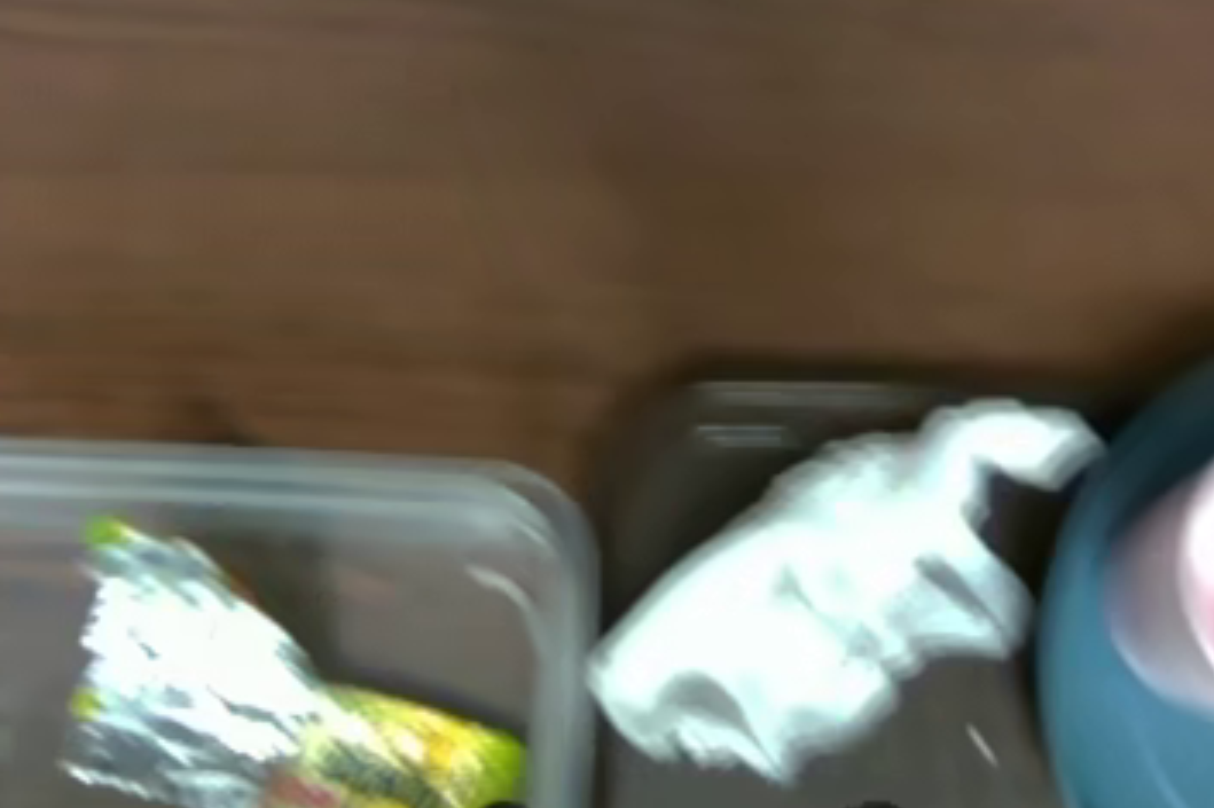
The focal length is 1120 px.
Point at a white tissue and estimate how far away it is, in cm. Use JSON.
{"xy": [851, 582], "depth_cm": 32.8}
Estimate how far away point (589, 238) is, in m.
0.377
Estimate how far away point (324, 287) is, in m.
0.373
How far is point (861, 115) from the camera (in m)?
0.387
